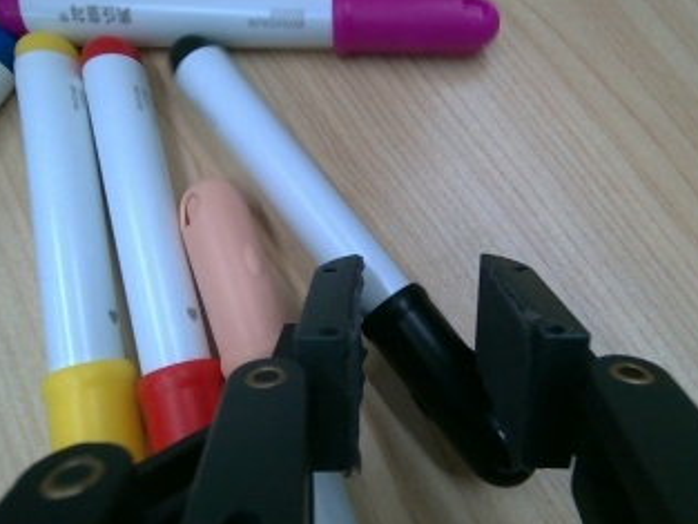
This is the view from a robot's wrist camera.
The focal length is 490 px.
**Determine whether the magenta-capped marker located at (246, 18) or pixel (340, 409) is closer to the camera.
a. pixel (340, 409)
b. the magenta-capped marker located at (246, 18)**
a. pixel (340, 409)

**Please tell me the depth of the red marker located at (141, 217) as seen from the camera.
a. 11.5cm
b. 51.1cm
c. 24.2cm**
a. 11.5cm

**Depth to the white marker located at (277, 175), please.
a. 7.0cm
b. 12.0cm**
b. 12.0cm

**Is pixel (177, 166) nearer to the point the photo was taken from than the peach cap located at (233, 270)?
a. No
b. Yes**
a. No

**In three-dimensional space, how far apart are the peach cap located at (233, 270) and the magenta-capped marker located at (246, 18)?
a. 7.2cm
b. 11.7cm**
a. 7.2cm

**Guess how far pixel (433, 487) is from the lens.
a. 11.0cm
b. 5.5cm
c. 7.8cm**
a. 11.0cm

